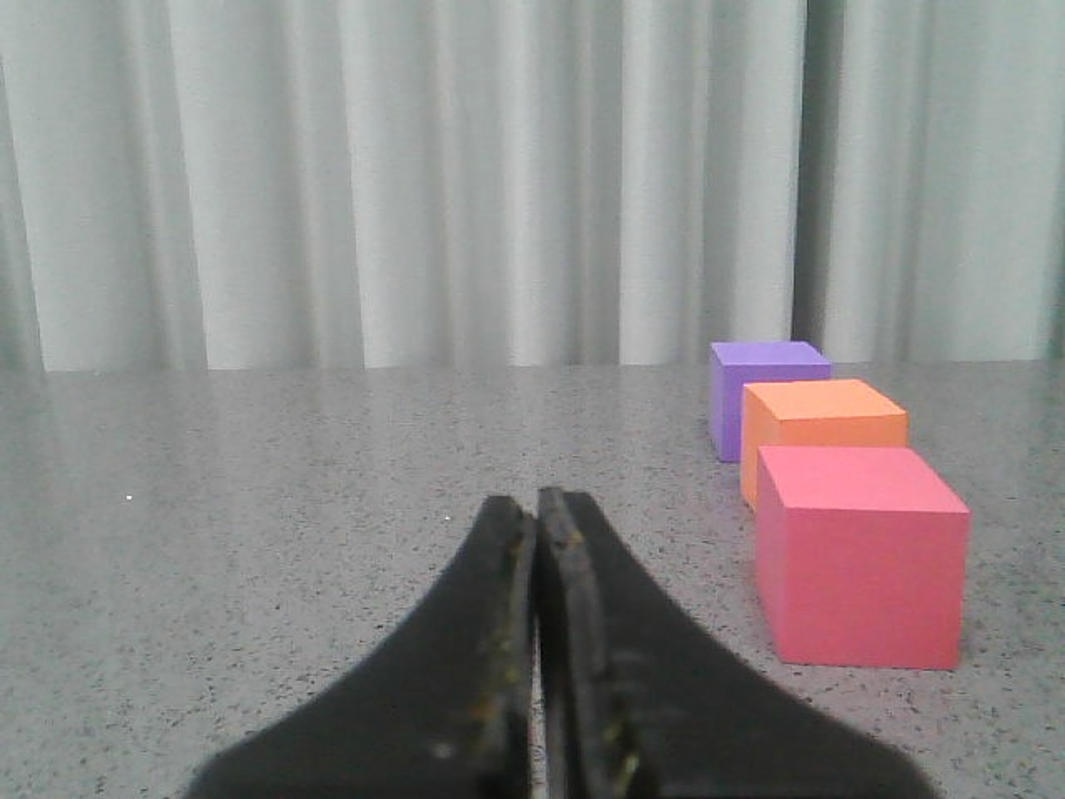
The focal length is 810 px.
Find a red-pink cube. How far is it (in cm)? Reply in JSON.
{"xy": [862, 531], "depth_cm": 27.5}
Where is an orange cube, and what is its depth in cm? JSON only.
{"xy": [807, 411], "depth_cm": 37.1}
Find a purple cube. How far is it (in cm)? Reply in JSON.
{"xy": [738, 362], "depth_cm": 47.2}
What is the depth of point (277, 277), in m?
0.73
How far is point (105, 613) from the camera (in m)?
0.34
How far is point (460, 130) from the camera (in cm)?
69.3
